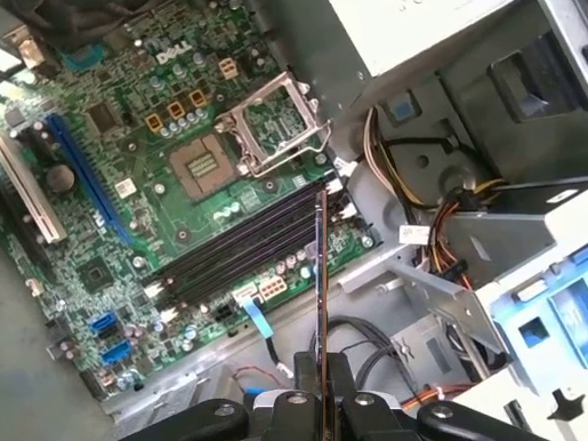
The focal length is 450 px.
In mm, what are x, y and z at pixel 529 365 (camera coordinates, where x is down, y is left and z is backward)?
(63, -102, -195)

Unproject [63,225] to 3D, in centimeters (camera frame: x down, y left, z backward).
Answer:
(0.4, 17.2, -33.3)

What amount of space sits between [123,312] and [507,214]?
0.886 feet

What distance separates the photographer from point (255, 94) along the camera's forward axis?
32.5 cm

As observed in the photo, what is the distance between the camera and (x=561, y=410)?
0.205 meters

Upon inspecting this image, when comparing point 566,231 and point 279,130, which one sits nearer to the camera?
point 566,231

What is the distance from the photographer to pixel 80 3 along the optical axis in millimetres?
246

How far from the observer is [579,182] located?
225 millimetres

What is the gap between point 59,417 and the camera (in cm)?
29.4

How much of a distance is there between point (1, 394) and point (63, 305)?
8.3 centimetres

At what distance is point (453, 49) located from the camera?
0.264 meters

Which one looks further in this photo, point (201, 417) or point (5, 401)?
point (5, 401)

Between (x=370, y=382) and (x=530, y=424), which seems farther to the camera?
(x=370, y=382)

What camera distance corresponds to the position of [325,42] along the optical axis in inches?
9.33

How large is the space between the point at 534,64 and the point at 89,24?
244 millimetres

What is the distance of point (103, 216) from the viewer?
0.328 metres

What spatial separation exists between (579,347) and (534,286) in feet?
0.113

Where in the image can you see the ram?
[320, 279]
